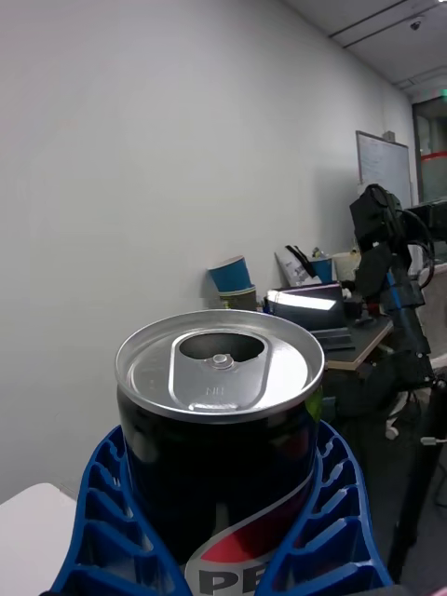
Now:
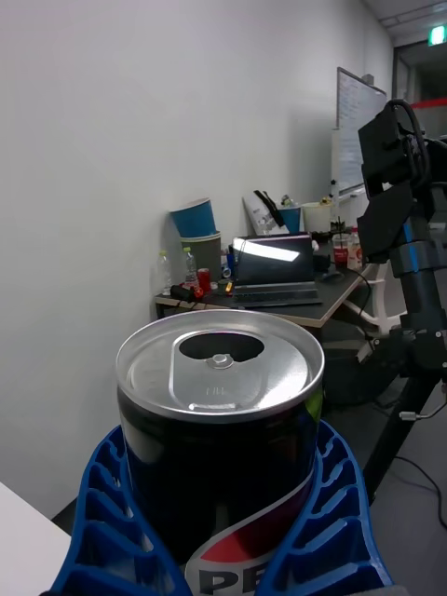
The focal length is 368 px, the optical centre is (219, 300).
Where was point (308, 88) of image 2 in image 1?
[331, 150]
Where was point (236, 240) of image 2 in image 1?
[270, 292]
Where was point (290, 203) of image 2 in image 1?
[320, 255]
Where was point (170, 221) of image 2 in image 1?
[209, 278]
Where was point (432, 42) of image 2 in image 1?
out of view
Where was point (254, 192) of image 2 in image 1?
[286, 247]
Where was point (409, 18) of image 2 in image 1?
[422, 79]
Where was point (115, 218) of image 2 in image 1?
[161, 278]
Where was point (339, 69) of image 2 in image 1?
[357, 132]
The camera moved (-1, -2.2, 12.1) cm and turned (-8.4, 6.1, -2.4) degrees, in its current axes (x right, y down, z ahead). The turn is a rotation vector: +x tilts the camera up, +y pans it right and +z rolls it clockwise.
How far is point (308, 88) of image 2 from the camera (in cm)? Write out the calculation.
In image 1: (331, 150)
Lens distortion: small
Without the rotation = (331, 150) rotated by (8.4, -6.1, 2.4) degrees = (303, 92)
Disparity in x = 303 - 308 = -5 px, too small to triangulate
Depth by eye ≈ 294.3 cm
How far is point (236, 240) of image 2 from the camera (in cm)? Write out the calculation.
In image 1: (270, 292)
Lens distortion: small
Without the rotation = (270, 292) rotated by (8.4, -6.1, 2.4) degrees = (232, 239)
Disparity in x = 232 - 236 = -4 px, too small to triangulate
Depth by eye ≈ 166.2 cm
